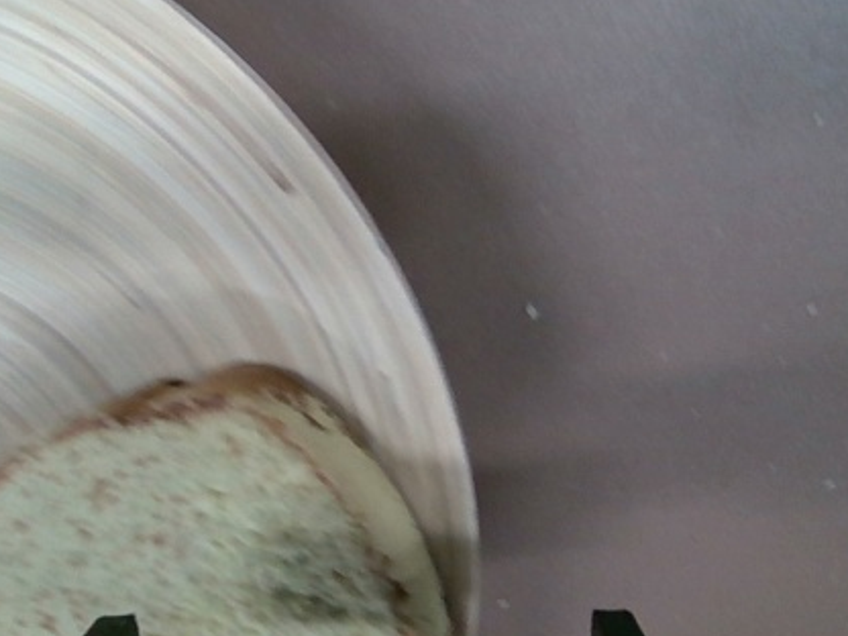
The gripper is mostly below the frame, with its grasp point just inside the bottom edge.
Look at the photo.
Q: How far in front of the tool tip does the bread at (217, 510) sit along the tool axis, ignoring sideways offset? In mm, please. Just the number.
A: 25
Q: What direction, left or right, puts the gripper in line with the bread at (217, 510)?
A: left
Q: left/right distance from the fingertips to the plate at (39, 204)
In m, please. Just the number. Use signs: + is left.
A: +0.084
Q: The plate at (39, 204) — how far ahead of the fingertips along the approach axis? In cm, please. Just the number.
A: 4.4
